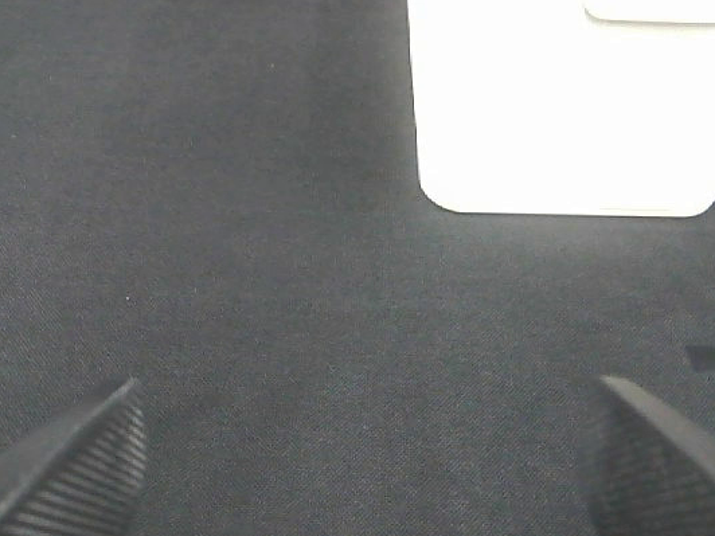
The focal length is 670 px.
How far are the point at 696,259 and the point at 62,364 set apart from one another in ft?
1.332

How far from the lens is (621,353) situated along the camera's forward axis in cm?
40.6

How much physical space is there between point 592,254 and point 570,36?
15.6 centimetres

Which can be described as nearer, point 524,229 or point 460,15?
point 460,15

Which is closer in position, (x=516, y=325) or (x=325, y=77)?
(x=516, y=325)

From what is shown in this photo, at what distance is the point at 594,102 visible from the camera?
1.297 ft

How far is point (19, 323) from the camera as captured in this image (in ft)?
1.345

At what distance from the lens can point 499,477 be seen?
0.357 meters

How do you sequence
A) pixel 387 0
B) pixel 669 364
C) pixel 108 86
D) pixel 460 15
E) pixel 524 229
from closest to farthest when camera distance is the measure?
1. pixel 460 15
2. pixel 669 364
3. pixel 524 229
4. pixel 108 86
5. pixel 387 0

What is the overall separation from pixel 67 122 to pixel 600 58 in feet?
1.277

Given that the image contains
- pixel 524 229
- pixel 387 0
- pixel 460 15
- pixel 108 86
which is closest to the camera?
pixel 460 15

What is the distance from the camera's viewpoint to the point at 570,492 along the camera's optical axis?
35.3 centimetres

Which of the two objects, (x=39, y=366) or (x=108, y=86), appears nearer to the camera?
(x=39, y=366)

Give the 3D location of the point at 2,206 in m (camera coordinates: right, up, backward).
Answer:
(-0.245, 0.043, -0.470)

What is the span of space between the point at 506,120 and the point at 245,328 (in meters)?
0.203

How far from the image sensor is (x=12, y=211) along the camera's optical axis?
467 mm

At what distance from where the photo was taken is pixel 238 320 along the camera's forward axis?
415mm

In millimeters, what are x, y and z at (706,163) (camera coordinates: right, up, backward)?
(225, 68, -434)

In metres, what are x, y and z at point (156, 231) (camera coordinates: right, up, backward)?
(-0.136, 0.025, -0.458)

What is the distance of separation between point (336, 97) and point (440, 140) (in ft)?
0.515

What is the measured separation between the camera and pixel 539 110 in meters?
0.401

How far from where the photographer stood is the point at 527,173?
1.457ft

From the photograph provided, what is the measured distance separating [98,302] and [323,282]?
0.139 meters
